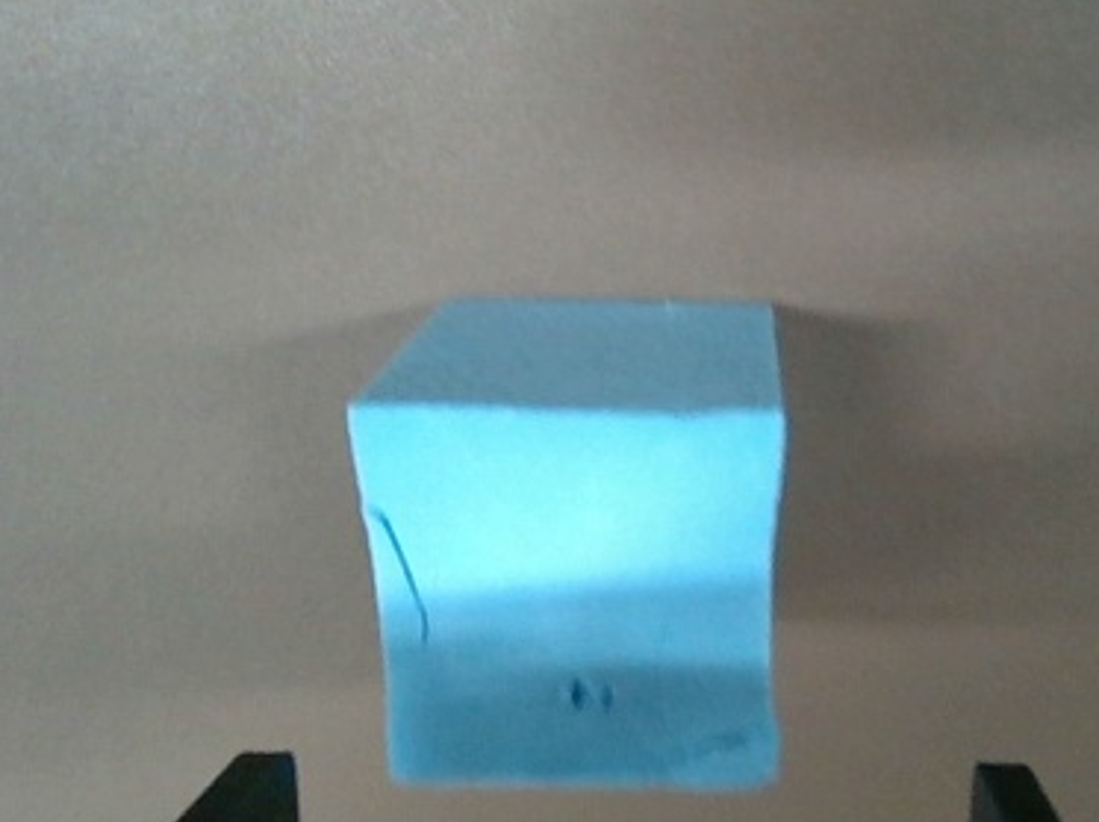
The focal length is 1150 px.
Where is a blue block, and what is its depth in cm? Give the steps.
Pixel: (581, 564)
Edge pixels: (371, 541), (774, 546)
Apparent size = sqrt((774 - 371)^2 + (546 - 541)^2) = 403 px
Physical size: about 5.1 cm
Depth = focal length * physical size / apparent size = 1150 * 5.1 / 403 = 14.6 cm
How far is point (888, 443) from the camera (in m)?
0.21
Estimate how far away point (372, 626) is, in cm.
22.5
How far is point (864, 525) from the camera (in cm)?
21.7
